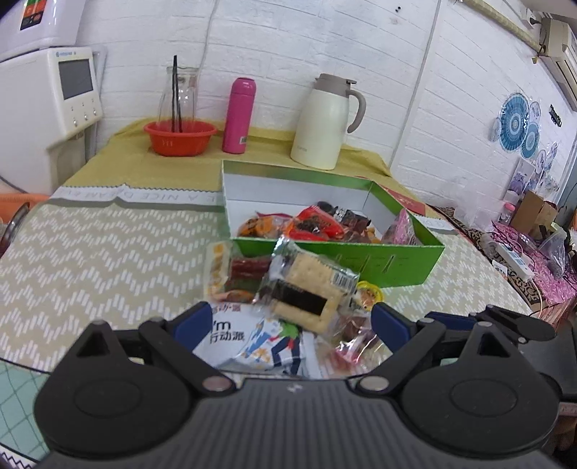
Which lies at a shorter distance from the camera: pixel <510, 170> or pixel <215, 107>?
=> pixel <215, 107>
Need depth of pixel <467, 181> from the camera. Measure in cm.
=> 102.5 centimetres
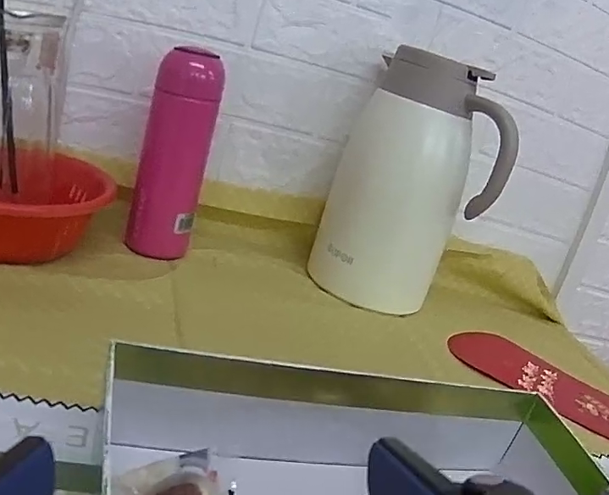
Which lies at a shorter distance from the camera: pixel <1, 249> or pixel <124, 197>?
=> pixel <1, 249>
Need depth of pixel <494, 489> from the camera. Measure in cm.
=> 10.1 centimetres
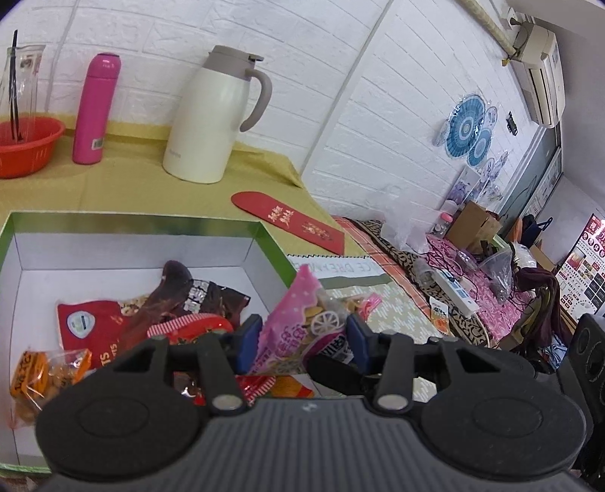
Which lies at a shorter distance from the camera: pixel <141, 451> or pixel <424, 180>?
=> pixel <141, 451>
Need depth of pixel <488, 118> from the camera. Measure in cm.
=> 104.1 centimetres
